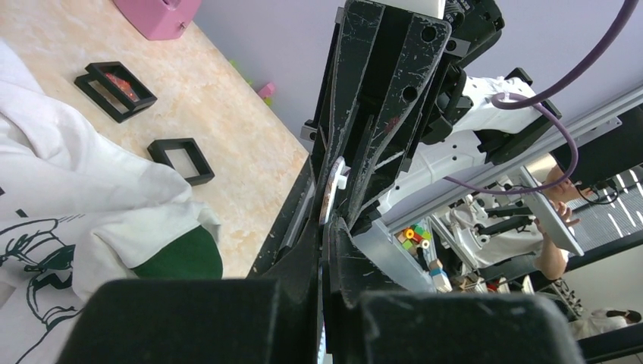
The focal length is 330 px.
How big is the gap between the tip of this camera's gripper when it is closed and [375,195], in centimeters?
6.1

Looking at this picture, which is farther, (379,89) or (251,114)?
(251,114)

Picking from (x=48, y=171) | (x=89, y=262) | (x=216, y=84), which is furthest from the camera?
(x=216, y=84)

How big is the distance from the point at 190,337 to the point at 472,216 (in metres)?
1.598

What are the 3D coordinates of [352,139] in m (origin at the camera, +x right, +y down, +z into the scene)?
(0.015, -0.025, 0.196)

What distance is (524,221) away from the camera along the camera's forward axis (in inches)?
53.19

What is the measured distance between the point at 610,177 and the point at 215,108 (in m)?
0.962

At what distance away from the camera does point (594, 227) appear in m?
3.860

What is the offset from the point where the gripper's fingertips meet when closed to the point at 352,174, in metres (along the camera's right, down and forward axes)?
(0.013, -0.023, 0.014)

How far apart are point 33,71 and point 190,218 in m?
0.283

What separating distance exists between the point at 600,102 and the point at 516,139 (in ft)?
1.469

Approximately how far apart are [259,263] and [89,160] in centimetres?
26.0

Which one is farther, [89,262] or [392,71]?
[89,262]

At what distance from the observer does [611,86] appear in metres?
0.715

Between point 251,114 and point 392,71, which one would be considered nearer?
point 392,71

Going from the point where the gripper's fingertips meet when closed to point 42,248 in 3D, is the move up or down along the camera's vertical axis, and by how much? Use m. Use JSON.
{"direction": "down", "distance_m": 0.030}

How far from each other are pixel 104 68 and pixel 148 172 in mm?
150

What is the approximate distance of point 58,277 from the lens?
26.5cm

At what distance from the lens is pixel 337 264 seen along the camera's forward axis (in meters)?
0.092

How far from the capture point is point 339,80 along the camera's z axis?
17.5 centimetres

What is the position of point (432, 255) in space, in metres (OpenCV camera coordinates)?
(0.362, 0.252, 1.118)

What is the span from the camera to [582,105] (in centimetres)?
74.2

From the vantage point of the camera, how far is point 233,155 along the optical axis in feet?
1.912

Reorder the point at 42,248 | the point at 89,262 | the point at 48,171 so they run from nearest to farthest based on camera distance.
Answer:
the point at 89,262
the point at 42,248
the point at 48,171

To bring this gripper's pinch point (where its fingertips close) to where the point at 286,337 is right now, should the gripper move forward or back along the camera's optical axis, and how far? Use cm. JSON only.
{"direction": "back", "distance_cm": 10.8}

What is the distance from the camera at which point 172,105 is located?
52.4cm

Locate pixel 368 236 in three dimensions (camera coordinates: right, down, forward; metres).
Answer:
(0.104, 0.138, 0.827)
